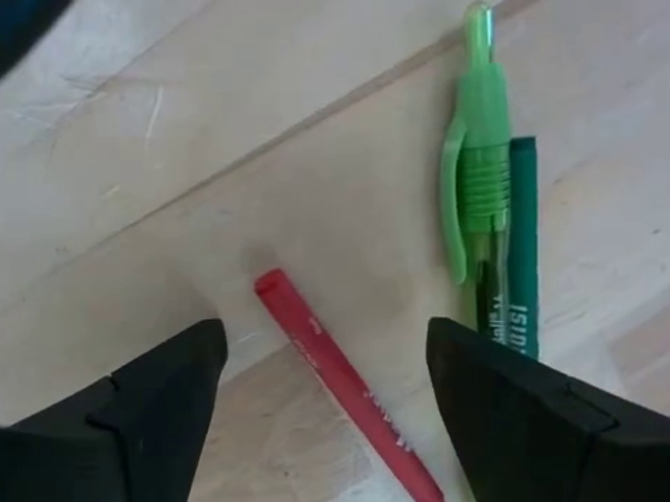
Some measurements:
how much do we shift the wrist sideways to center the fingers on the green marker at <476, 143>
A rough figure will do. 0.03 m to the right, approximately.
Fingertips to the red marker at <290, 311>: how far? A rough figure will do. Distance is 0.02 m.
